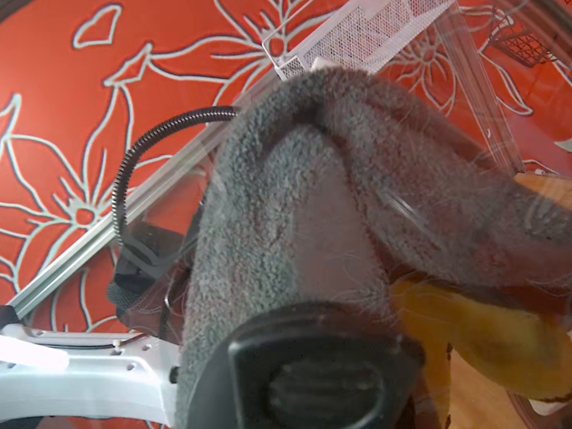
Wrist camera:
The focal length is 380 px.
Measured from the camera, the point at <311, 127> is 0.121m away.
From the point at <72, 301> to the point at <279, 157> it is 0.674m.
Between the point at <279, 157> and the point at <72, 301>, the greater distance from the camera belongs to the point at <72, 301>.
The distance between the camera and the point at <79, 203> comes out to 0.644m.
From the lens, the point at <121, 90> is about 0.630m away.
Going straight from the point at <311, 127> to the point at <432, 79> covers 0.714m.
A straight line from the point at <162, 23> to the point at <79, 203> would be 0.293m long.
